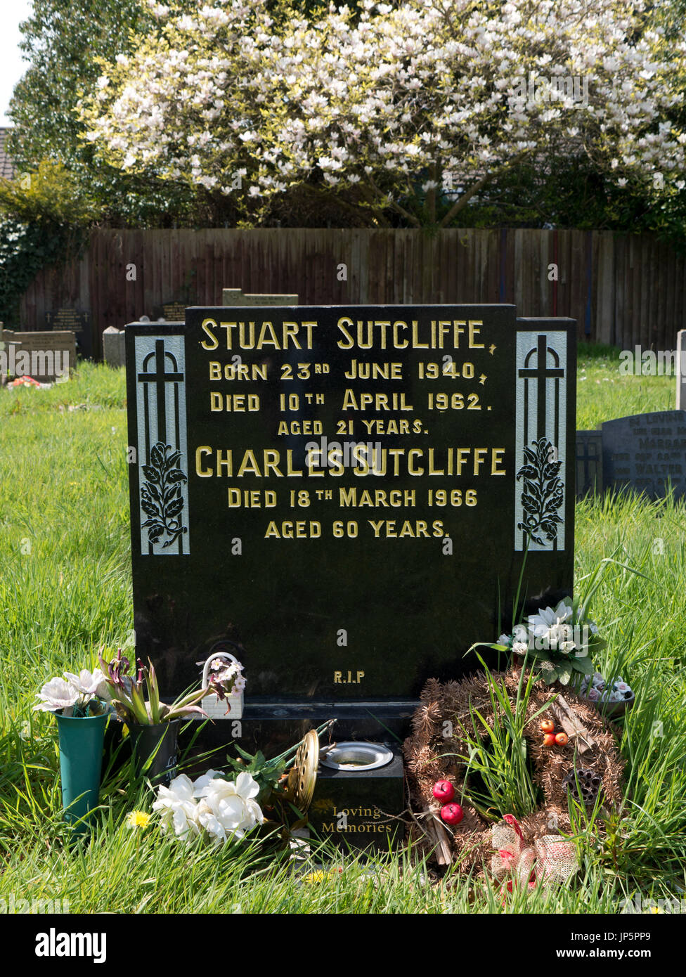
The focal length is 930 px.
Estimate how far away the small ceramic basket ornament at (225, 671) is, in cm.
312.9
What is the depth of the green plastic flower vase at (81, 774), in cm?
275.8
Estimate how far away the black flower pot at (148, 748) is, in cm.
287.7
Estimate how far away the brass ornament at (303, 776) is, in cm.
287.9
